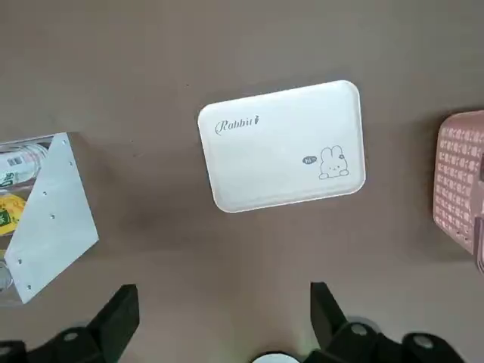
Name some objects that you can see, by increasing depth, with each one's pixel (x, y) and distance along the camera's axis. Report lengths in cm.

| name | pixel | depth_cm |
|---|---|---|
| yellow snack package | [11, 206] | 49.3 |
| pink plastic basket | [458, 200] | 49.5 |
| white round object | [302, 144] | 57.2 |

